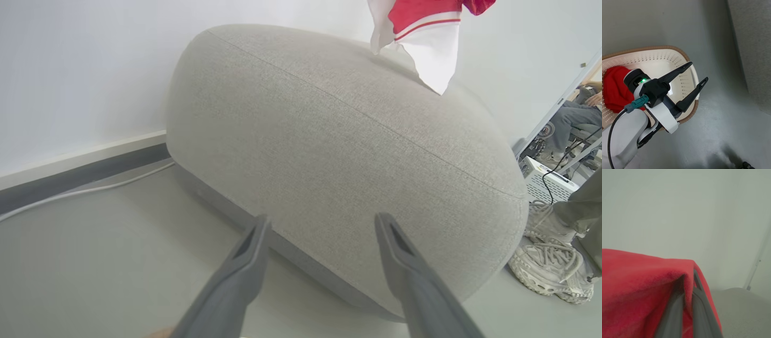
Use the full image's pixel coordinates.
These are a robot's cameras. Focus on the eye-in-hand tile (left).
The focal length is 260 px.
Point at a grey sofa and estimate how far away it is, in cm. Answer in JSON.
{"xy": [332, 138], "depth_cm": 31.5}
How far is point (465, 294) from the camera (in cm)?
33.3
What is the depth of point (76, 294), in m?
0.34
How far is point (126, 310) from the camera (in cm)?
35.7
